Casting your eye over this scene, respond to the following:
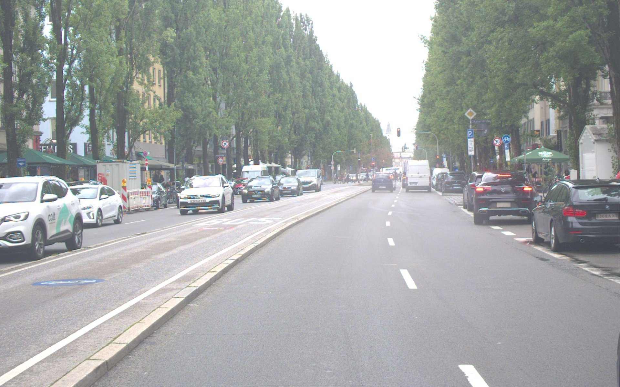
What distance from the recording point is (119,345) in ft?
30.5

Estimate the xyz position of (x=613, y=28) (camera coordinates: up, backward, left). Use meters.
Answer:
(5.55, -38.19, -10.54)

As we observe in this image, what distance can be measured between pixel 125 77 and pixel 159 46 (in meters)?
8.20

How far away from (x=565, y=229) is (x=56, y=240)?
10.2 m

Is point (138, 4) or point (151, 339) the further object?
point (138, 4)

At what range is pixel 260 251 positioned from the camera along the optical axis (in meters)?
21.1

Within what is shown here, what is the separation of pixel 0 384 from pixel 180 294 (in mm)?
5439

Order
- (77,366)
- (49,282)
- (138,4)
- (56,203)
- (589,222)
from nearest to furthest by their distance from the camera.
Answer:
(77,366), (49,282), (589,222), (56,203), (138,4)

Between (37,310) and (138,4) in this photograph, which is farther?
(138,4)

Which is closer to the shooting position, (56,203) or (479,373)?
(479,373)

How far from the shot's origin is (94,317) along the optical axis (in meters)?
11.3

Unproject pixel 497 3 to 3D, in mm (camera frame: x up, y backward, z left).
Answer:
(7094, -42454, -7255)

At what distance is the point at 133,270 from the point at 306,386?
9.28 meters

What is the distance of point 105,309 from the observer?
11790 mm

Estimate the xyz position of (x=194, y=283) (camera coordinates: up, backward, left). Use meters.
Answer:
(-1.22, -14.41, 1.48)

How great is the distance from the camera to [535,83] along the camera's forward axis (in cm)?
5039

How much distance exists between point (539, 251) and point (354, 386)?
1416 centimetres

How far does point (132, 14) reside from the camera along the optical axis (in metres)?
68.1

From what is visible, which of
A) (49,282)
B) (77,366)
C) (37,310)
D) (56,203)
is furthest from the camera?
(56,203)

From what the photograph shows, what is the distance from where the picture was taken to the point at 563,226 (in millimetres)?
21819

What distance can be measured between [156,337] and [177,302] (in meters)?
2.40

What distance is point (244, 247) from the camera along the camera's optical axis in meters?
21.4

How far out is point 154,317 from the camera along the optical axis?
11026mm
